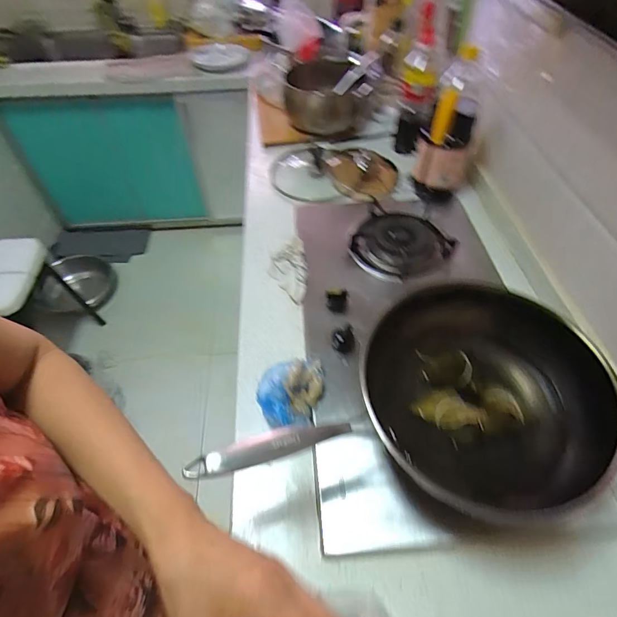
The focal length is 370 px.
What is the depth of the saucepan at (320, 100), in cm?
109.5
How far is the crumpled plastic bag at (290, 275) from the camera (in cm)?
76.5
